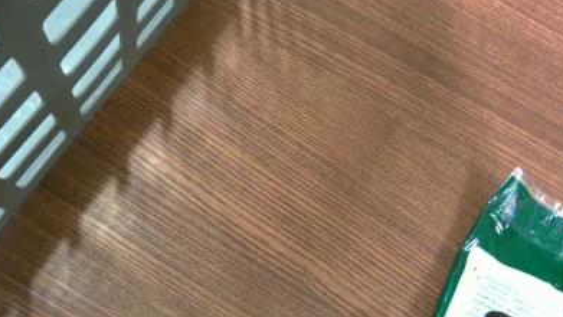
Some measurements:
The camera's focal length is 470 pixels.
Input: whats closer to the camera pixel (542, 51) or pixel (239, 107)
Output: Pixel (239, 107).
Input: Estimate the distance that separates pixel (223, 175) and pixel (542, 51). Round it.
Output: 20 centimeters.
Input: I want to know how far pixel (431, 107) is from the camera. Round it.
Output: 26 centimeters.
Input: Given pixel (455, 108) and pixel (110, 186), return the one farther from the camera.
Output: Pixel (455, 108).
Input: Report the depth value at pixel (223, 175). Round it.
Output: 23 centimeters.
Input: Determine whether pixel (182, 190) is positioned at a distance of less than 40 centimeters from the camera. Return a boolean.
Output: True
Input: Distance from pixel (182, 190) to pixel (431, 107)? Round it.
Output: 14 centimeters.
